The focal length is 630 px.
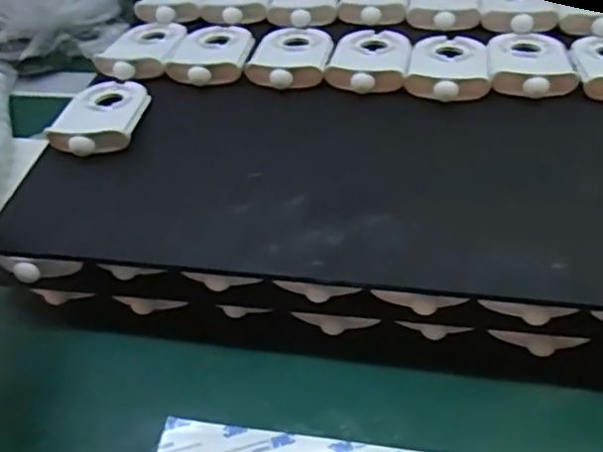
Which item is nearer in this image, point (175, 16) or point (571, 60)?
point (571, 60)

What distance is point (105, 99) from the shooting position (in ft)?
1.591

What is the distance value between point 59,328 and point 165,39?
26.7 cm

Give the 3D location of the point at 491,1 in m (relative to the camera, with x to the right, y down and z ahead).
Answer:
(0.163, -0.193, 0.542)

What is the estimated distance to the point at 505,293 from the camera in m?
0.348

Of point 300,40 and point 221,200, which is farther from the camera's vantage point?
point 300,40

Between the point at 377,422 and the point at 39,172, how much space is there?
0.278 metres

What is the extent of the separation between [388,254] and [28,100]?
0.449 metres

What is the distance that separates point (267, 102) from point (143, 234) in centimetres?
14.6

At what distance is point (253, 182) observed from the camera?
407 mm

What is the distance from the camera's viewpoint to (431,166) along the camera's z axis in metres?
0.421

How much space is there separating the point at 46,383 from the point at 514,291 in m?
0.280

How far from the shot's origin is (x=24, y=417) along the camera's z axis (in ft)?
1.210

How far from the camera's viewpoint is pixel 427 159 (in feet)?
1.399

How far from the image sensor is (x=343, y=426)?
1.145 feet

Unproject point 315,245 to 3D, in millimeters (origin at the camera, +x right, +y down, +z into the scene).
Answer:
(8, 11, 368)

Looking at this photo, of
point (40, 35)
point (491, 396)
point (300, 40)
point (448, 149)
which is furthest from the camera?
point (40, 35)

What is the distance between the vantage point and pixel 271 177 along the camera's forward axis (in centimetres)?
41.0

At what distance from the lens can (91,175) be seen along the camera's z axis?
0.429 m

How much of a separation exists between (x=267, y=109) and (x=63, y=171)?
15.0 centimetres

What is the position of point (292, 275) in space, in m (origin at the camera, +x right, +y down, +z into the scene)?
(-0.005, 0.028, 0.355)

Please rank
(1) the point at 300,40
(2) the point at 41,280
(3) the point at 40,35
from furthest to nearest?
(3) the point at 40,35
(1) the point at 300,40
(2) the point at 41,280
